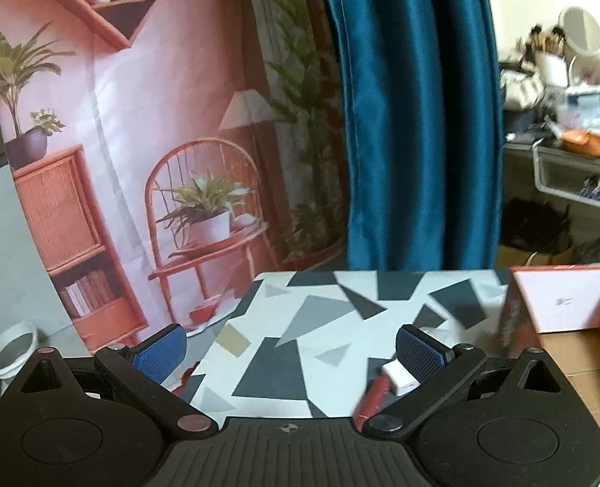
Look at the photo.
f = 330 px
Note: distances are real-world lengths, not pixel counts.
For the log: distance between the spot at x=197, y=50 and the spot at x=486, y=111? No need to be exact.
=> The straight-line distance between the spot at x=197, y=50 and the spot at x=486, y=111 is 32 in.
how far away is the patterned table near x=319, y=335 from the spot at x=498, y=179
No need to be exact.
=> As the crow flies, the spot at x=498, y=179 to the patterned table near x=319, y=335 is 24 in.
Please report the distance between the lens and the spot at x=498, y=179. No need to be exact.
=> Relative to the camera, the spot at x=498, y=179 sits at a depth of 29 in.
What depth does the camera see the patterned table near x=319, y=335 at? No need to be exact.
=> By my estimate, the patterned table near x=319, y=335 is 21 in from the camera.
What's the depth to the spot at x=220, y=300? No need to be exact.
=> The camera sees the spot at x=220, y=300 at a depth of 44 in.
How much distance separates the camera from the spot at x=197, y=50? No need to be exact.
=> The estimated depth of the spot at x=197, y=50 from the camera is 33 in.
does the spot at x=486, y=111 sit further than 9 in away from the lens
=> Yes.
